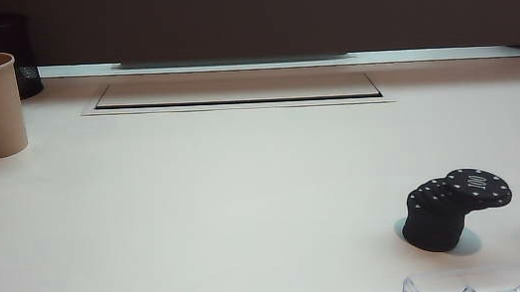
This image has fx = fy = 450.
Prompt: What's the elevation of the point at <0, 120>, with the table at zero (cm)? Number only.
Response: 4.0

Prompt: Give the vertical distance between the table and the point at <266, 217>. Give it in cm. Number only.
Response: 0.0

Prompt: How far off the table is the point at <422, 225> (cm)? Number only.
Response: 2.1

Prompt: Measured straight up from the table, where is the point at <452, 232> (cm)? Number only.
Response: 1.6

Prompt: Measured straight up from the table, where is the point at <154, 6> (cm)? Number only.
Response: 9.9

